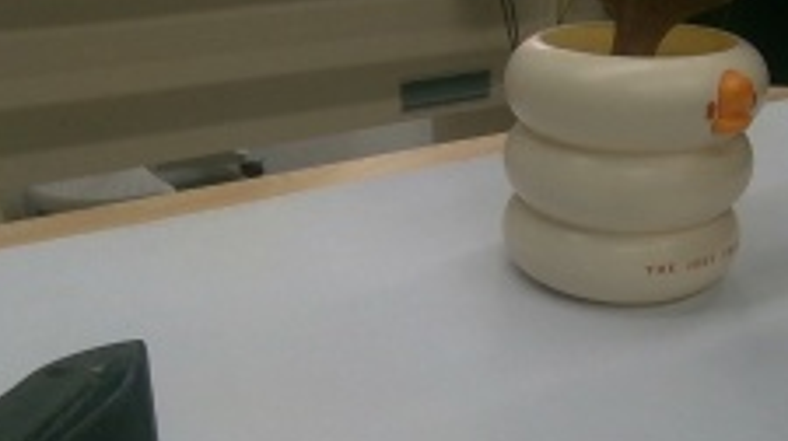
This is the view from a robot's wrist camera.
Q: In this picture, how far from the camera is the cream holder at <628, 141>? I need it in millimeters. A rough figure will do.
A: It's roughly 274 mm from the lens.
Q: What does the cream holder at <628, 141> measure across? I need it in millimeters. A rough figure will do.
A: Something like 94 mm.
